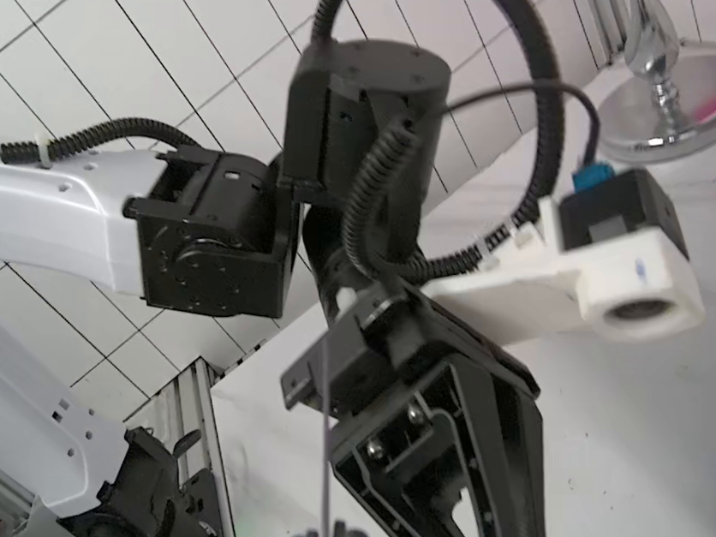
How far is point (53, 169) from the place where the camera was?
0.28 meters

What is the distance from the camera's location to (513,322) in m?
0.23

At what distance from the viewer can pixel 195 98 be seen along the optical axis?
0.65 m

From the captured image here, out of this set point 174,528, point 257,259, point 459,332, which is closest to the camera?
point 459,332

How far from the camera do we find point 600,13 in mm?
809

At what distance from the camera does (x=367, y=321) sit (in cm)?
21.2

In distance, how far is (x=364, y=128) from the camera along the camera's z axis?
244 mm

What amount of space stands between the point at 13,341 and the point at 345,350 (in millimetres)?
297

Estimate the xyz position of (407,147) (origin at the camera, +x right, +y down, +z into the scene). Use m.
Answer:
(0.019, -0.047, 0.236)

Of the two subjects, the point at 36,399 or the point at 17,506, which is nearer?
the point at 36,399

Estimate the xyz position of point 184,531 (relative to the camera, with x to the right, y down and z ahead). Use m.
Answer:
(-0.149, 0.206, 0.488)

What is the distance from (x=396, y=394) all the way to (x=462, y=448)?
1.19 inches

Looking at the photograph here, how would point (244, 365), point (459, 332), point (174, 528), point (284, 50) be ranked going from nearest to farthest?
point (459, 332) < point (174, 528) < point (284, 50) < point (244, 365)

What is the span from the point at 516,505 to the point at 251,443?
0.47m

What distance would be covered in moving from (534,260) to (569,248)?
0.01m

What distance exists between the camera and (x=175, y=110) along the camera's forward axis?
0.65 m

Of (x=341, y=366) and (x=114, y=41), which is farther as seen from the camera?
(x=114, y=41)

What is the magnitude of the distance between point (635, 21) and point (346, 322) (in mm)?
512

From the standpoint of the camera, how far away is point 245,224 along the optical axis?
0.892 feet

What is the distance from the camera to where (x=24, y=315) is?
0.68 metres

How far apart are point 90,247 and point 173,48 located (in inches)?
16.54

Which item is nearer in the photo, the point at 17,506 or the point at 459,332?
the point at 459,332

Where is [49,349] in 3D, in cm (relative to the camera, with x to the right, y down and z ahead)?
(-39.0, 9.3, 70.4)
